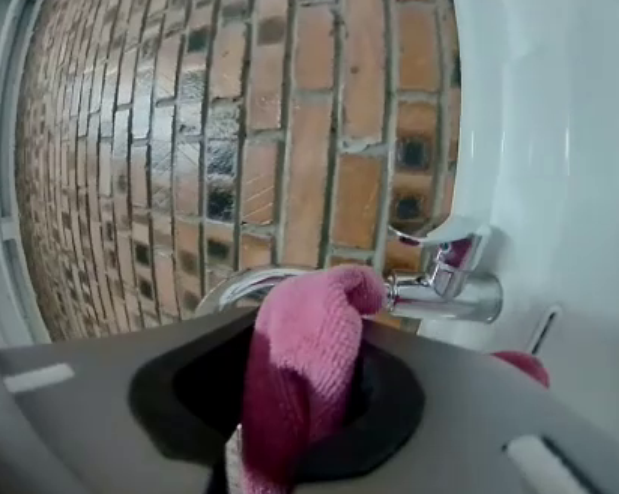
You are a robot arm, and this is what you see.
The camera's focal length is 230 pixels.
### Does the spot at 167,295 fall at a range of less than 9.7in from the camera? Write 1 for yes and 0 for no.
0

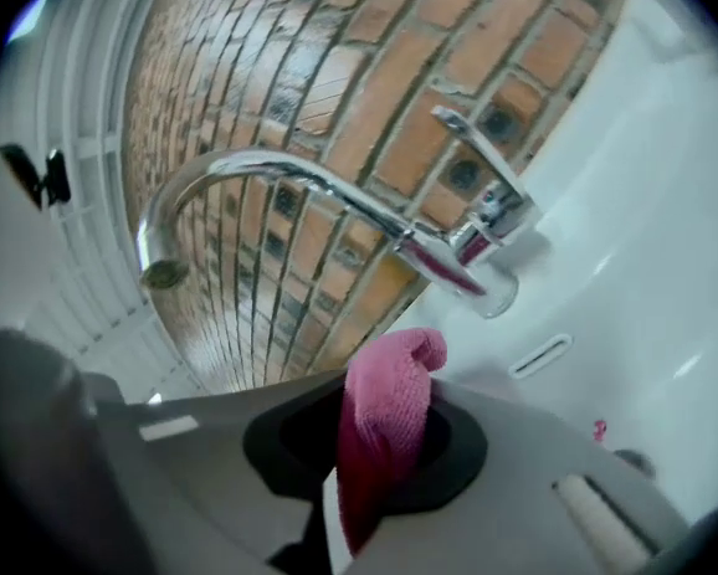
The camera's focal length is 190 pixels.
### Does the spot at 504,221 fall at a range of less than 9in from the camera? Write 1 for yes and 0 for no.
1

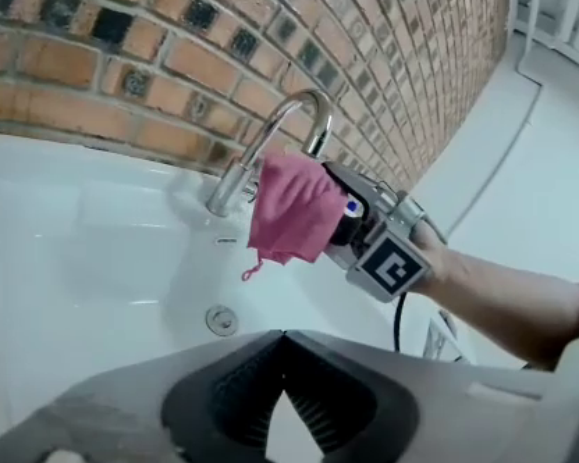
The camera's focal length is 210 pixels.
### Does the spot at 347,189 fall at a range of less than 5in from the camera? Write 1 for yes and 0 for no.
0

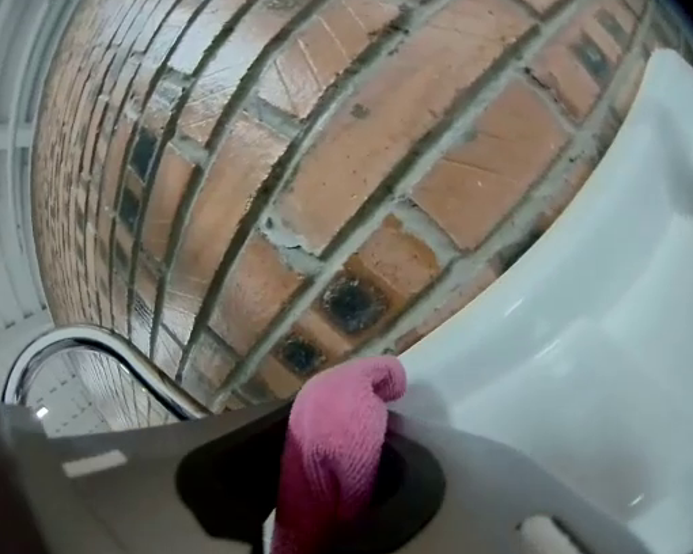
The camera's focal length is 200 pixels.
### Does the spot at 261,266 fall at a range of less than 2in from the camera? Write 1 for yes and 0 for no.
0

